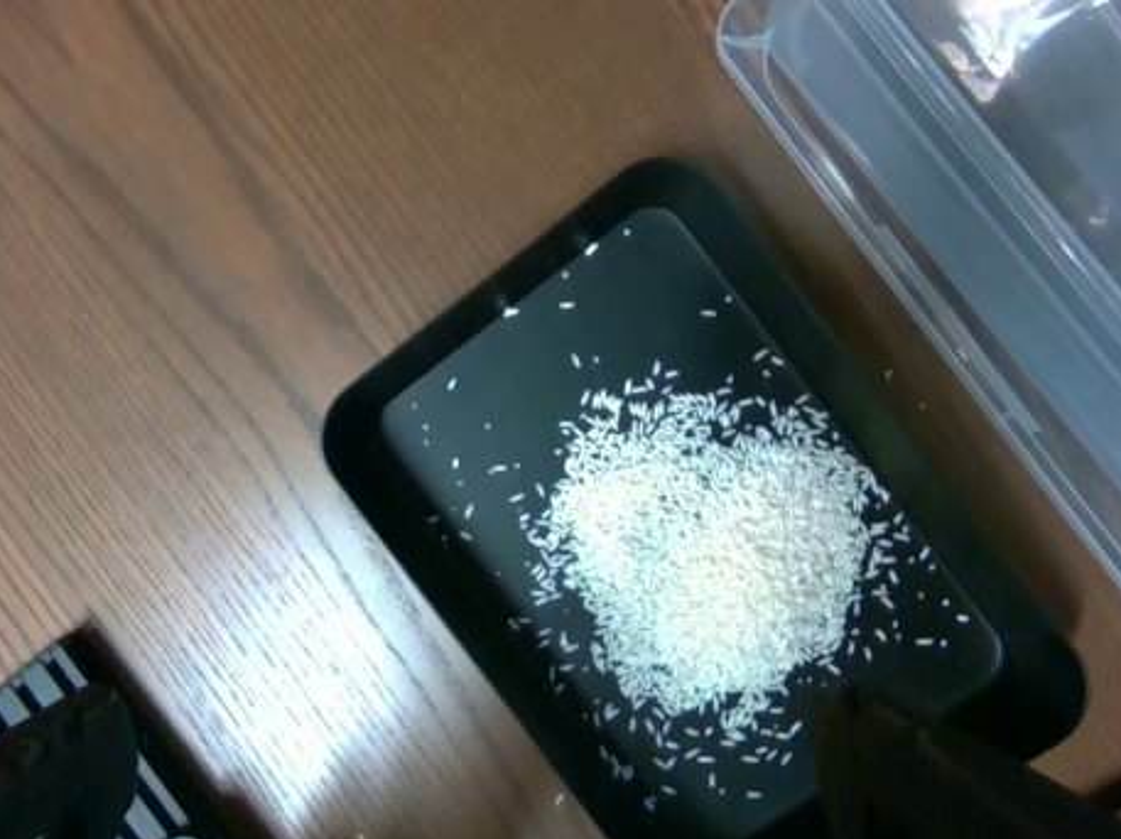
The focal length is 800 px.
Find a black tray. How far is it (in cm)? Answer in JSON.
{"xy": [415, 418], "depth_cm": 35.7}
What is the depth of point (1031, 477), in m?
0.329
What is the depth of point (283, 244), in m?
0.362
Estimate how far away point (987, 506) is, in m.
0.332
